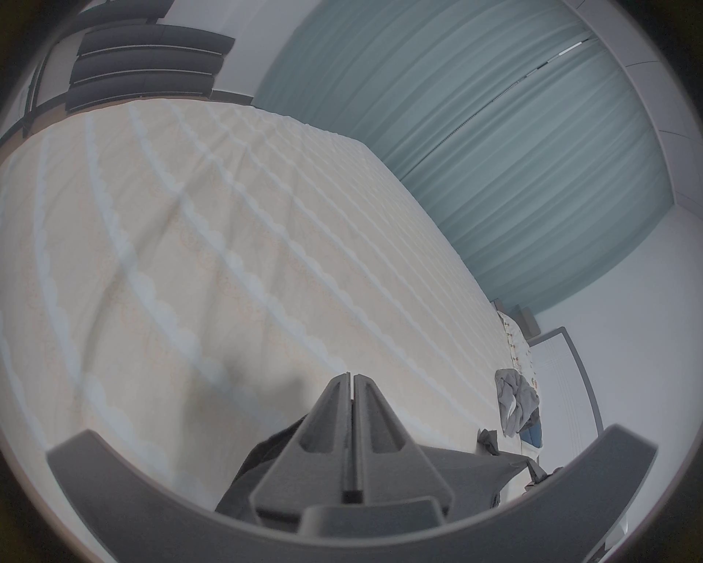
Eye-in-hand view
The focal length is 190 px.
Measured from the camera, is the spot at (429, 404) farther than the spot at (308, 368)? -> Yep
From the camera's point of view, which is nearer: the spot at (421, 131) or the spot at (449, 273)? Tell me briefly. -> The spot at (449, 273), I think.
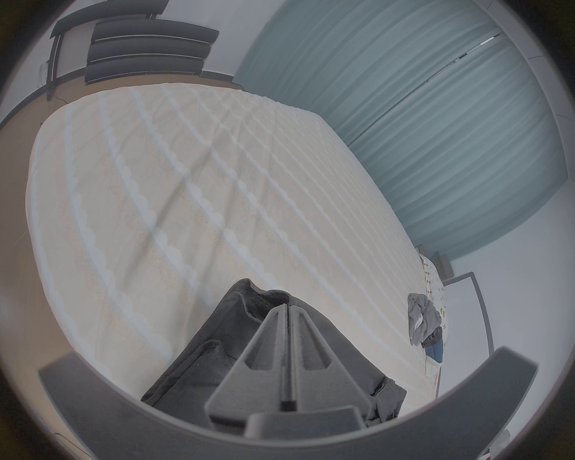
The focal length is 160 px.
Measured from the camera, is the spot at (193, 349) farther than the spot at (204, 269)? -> Nope
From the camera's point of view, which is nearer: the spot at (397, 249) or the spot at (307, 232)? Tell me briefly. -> The spot at (307, 232), I think.
